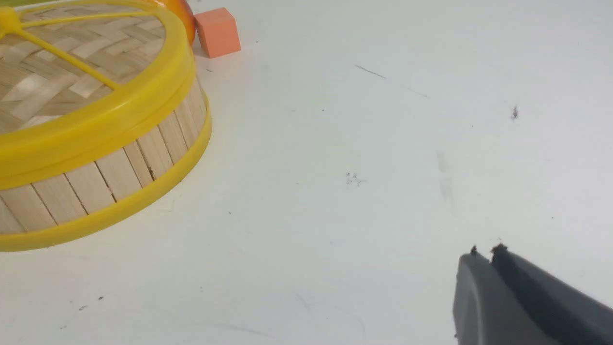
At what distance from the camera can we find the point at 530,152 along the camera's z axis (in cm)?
32.9

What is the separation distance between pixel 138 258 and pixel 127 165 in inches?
2.58

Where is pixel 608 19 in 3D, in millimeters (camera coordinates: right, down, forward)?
(320, -162, 463)

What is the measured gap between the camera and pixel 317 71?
44.0 cm

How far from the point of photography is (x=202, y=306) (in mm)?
259

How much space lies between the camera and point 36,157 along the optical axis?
266 mm

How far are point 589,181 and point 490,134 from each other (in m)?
0.08

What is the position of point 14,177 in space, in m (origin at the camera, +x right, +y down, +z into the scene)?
(-0.177, 0.003, 0.267)

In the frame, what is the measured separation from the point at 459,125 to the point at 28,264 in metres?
0.33

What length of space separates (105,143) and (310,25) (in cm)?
30.5

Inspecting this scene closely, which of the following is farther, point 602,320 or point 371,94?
point 371,94

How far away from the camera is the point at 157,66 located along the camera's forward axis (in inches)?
12.52

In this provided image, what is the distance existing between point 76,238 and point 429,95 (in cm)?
30.6

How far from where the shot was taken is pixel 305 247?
0.28m

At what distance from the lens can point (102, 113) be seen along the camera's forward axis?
0.28 meters

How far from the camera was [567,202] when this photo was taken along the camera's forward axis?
0.29m

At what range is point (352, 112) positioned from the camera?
0.39m

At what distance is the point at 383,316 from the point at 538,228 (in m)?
0.12

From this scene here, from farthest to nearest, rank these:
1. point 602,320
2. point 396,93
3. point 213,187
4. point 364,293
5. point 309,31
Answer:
point 309,31 > point 396,93 > point 213,187 > point 364,293 > point 602,320

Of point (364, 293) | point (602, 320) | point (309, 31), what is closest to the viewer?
point (602, 320)

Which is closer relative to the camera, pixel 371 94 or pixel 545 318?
pixel 545 318

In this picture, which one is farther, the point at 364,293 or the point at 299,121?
the point at 299,121

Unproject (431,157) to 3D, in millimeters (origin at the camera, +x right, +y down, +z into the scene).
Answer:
(96, -11, 334)
